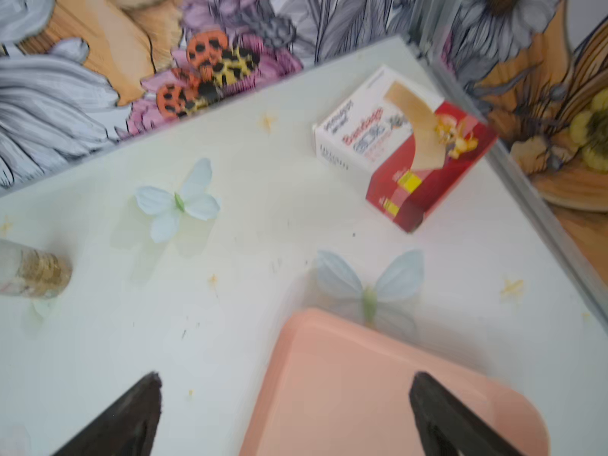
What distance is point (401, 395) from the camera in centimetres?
21.9

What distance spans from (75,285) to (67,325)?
42 mm

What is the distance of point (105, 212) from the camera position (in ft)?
1.032

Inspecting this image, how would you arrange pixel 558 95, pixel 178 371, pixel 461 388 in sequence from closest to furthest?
pixel 461 388
pixel 178 371
pixel 558 95

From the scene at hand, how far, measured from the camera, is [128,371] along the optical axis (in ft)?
0.807

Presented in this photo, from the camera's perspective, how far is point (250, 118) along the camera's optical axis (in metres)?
0.337

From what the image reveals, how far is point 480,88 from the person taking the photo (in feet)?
1.172

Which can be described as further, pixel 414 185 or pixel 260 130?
pixel 260 130

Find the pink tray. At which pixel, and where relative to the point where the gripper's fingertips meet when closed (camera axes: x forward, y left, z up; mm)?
[361, 395], offset (128, -55, -82)

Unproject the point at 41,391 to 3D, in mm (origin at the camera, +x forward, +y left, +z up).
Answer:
(247, 282, -163)

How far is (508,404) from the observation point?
0.199 metres

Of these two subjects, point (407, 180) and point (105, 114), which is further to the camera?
point (105, 114)

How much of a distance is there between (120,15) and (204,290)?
27.9 cm

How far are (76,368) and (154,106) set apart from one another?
318 mm

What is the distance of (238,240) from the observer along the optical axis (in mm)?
282

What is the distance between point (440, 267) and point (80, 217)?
433mm

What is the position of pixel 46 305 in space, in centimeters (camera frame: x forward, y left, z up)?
(27.9, 30.8, -8.6)

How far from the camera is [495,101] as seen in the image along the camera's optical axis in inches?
13.47
